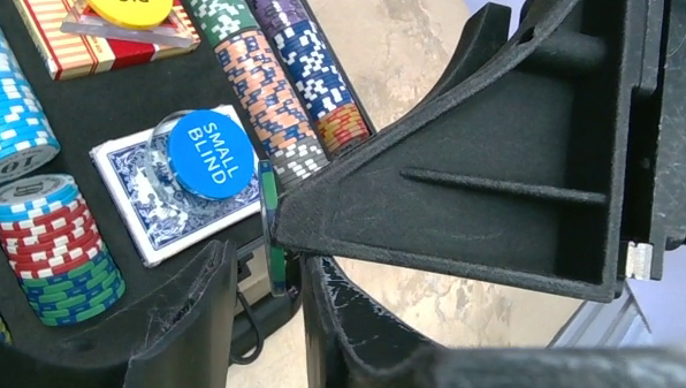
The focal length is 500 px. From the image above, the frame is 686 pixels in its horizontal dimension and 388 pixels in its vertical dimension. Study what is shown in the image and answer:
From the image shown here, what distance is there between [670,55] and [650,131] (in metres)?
0.020

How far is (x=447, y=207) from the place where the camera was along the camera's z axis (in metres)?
0.131

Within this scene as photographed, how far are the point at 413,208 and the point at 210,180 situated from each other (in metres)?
0.150

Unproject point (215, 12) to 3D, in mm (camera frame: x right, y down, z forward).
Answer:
(-81, -115, 301)

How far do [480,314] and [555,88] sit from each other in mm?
385

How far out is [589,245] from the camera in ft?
0.413

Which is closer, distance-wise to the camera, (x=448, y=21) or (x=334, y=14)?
(x=334, y=14)

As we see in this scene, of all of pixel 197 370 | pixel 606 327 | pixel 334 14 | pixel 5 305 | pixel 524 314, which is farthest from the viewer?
pixel 606 327

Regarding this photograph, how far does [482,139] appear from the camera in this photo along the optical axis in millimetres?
133

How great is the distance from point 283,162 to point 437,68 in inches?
13.02

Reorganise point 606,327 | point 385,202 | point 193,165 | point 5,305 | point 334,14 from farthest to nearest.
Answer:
point 606,327 > point 334,14 > point 193,165 > point 5,305 > point 385,202

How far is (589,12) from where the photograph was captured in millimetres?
137

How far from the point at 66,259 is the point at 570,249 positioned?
0.192 metres

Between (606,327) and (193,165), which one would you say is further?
(606,327)

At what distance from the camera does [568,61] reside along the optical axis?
13.1 cm

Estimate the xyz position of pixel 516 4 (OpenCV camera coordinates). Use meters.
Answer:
(0.225, -0.249, 0.657)

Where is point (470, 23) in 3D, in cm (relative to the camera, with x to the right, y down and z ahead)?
(5.0, -6.7, 19.7)

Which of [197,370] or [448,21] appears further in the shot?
[448,21]

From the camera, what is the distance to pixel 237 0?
308 millimetres

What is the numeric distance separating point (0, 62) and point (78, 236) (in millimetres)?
86

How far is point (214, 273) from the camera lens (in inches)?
4.36

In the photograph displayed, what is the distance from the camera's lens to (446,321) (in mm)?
453

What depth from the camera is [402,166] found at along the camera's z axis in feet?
0.427
